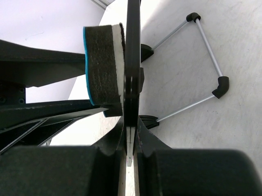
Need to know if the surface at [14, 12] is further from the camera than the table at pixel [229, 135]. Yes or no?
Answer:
yes
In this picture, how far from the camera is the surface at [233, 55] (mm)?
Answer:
~187 millimetres
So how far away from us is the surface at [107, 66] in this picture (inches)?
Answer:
~3.2 inches
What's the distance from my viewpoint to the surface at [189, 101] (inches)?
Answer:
~8.3 inches
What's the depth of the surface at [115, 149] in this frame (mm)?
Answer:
~72 millimetres
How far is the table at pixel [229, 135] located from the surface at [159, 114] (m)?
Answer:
~0.103 metres
